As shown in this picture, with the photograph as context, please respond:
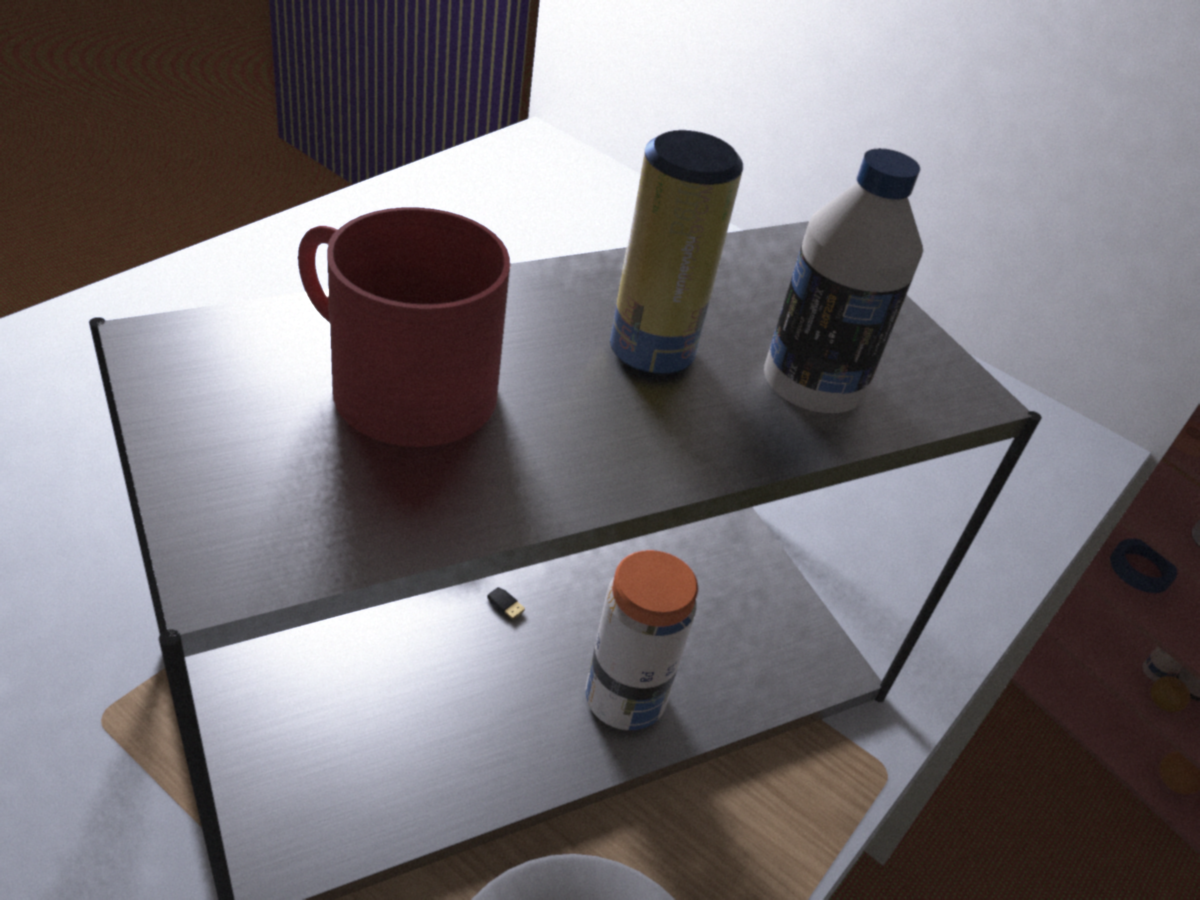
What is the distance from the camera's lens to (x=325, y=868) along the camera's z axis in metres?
0.69

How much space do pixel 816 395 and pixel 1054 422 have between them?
65.7 centimetres

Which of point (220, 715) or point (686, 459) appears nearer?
point (686, 459)

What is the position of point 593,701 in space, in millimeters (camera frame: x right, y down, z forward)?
(-5, 184, 786)

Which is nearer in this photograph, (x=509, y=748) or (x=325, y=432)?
(x=325, y=432)

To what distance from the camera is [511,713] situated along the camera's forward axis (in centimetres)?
78.9

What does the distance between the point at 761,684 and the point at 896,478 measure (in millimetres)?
321

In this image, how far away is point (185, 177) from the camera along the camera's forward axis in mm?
3012

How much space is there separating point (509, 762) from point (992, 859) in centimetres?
137.1

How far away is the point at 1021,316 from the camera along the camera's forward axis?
46.43 inches

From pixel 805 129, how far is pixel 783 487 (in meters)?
0.78

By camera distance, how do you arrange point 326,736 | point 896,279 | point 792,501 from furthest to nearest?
point 792,501
point 326,736
point 896,279

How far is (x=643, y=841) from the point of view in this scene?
29.42 inches

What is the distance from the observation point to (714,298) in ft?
2.31

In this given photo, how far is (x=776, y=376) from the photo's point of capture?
0.64 meters

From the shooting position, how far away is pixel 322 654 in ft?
2.63

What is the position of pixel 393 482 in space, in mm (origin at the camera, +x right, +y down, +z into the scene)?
(-105, 16, 543)
